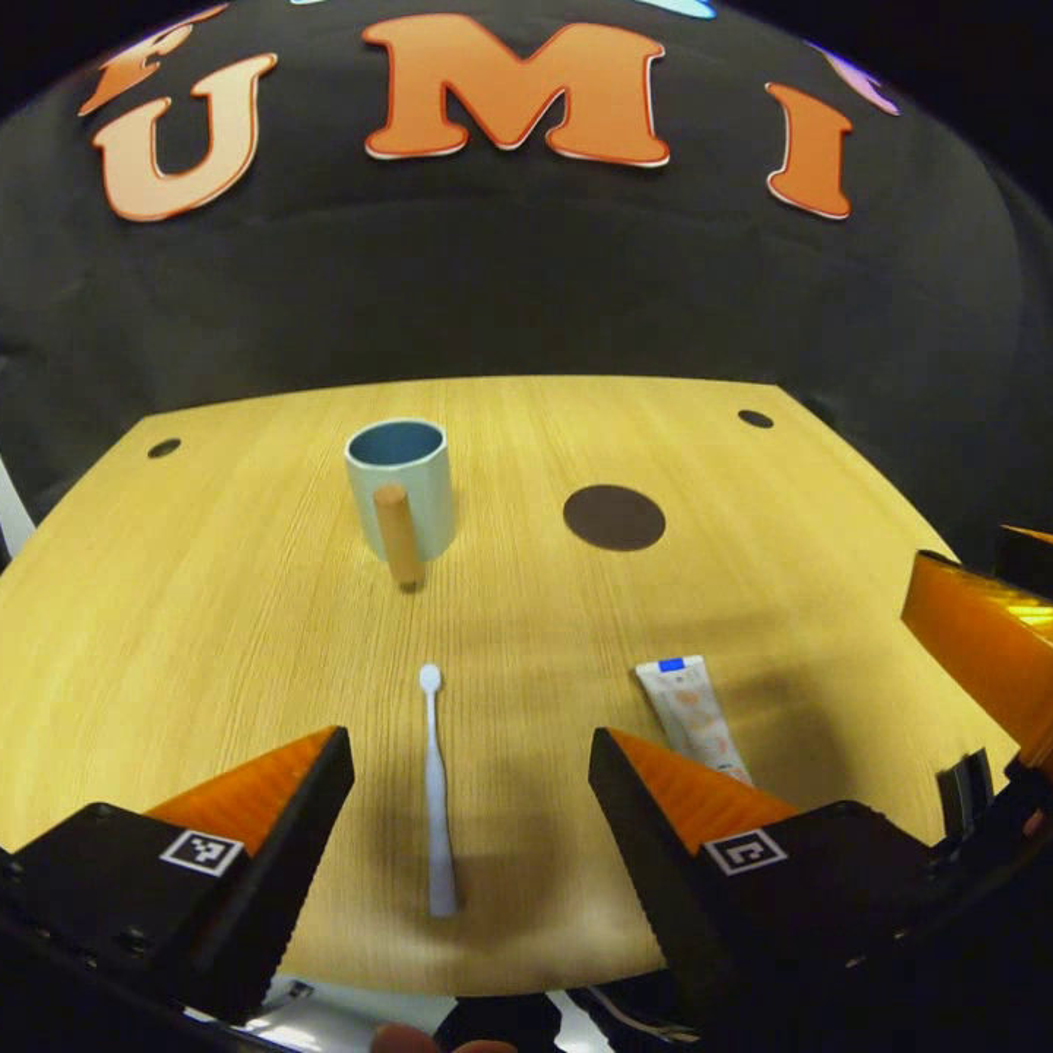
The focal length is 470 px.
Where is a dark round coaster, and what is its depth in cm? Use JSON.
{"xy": [610, 514], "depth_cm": 41.3}
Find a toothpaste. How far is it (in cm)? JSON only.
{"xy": [676, 677], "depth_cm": 26.4}
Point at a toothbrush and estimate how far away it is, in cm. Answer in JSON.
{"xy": [429, 670], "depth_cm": 29.4}
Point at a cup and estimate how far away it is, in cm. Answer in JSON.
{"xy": [395, 448], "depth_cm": 38.9}
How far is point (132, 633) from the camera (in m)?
0.317
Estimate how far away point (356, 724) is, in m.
0.266
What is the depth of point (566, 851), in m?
0.197
